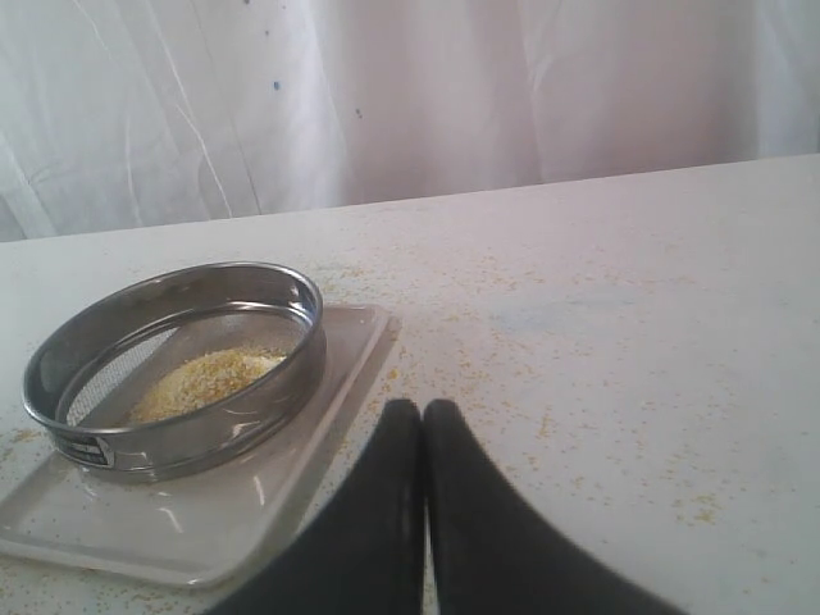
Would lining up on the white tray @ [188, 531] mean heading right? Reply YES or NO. NO
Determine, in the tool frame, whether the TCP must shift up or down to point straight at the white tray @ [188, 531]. down
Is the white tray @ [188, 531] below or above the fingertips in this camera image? below
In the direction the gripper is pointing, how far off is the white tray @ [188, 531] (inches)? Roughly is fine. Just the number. 7
